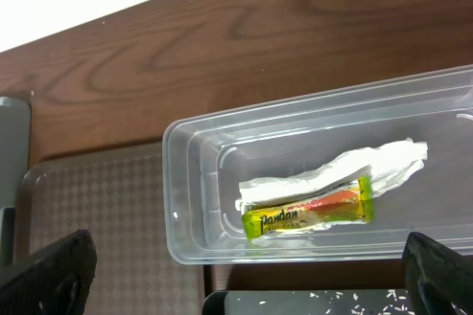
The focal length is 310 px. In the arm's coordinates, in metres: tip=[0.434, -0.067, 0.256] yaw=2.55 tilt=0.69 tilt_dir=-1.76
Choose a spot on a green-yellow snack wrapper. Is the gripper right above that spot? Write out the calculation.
Green-yellow snack wrapper: at (310, 213)
Going straight down, the gripper lands at: (316, 223)
Gap right in the picture ≈ -0.006 m
Gap up in the picture ≈ 0.011 m
Picture right, in the arm's axes = (cos(yaw), sin(yaw)) = (cos(2.55), sin(2.55)) = (-0.830, 0.558)
Picture up, in the arm's axes = (-sin(yaw), cos(yaw)) = (-0.558, -0.830)
Move = gap right × picture right + gap up × picture up = -0.006 × (-0.830, 0.558) + 0.011 × (-0.558, -0.830) = (-0.001, -0.012) m
Goal = tip + move = (0.434, -0.067) + (-0.001, -0.012) = (0.433, -0.079) m
Length of the move = √((-0.001)² + (-0.012)²) = 0.012 m
Lined up (within 0.02 m)? 0.012 < 0.02, so yes
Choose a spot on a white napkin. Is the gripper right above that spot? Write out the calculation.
White napkin: at (372, 161)
Going straight down, the gripper lands at: (316, 223)
Gap right in the picture ≈ 0.057 m
Gap up in the picture ≈ 0.062 m
Picture right, in the arm's axes = (cos(yaw), sin(yaw)) = (cos(2.55), sin(2.55)) = (-0.830, 0.558)
Picture up, in the arm's axes = (-sin(yaw), cos(yaw)) = (-0.558, -0.830)
Move = gap right × picture right + gap up × picture up = 0.057 × (-0.830, 0.558) + 0.062 × (-0.558, -0.830) = (-0.082, -0.020) m
Goal = tip + move = (0.434, -0.067) + (-0.082, -0.020) = (0.352, -0.087) m
Length of the move = √((-0.082)² + (-0.020)²) = 0.084 m
Lined up (within 0.02 m)? 0.084 ≥ 0.02, so no
